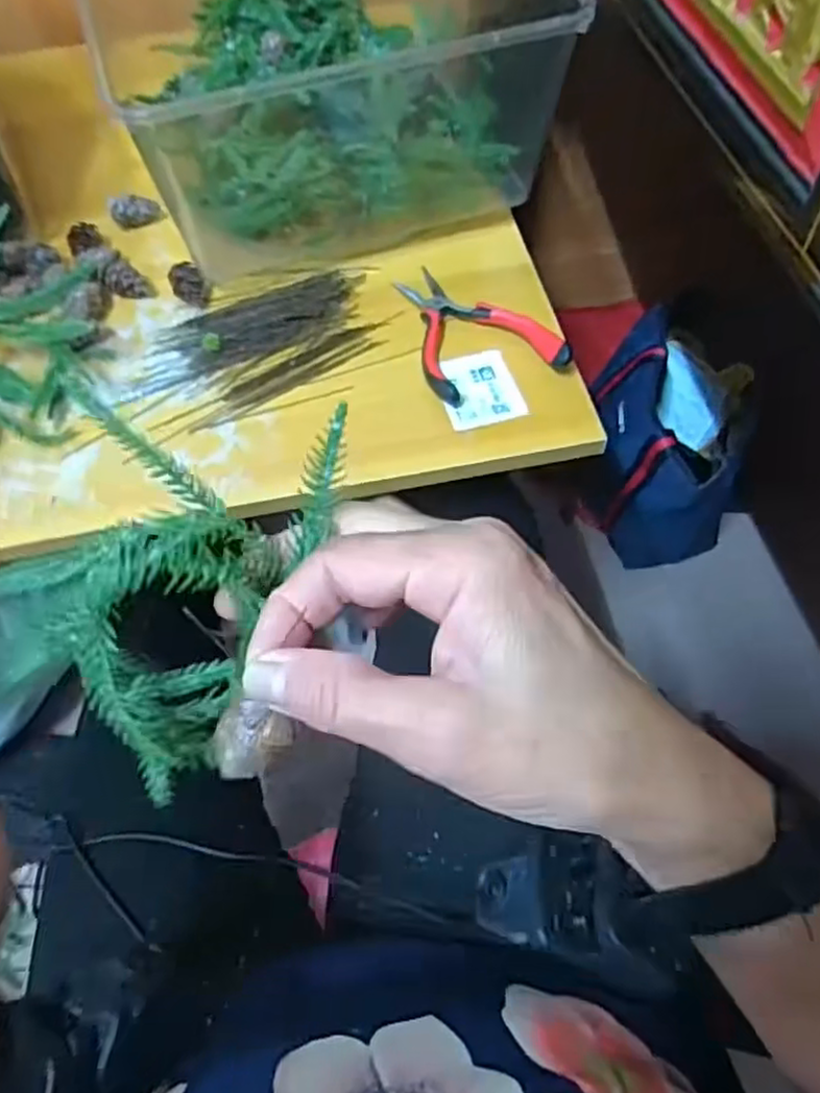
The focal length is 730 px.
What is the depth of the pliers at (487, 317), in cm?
49.8
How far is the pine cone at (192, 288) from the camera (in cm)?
52.4
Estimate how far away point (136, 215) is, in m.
0.563
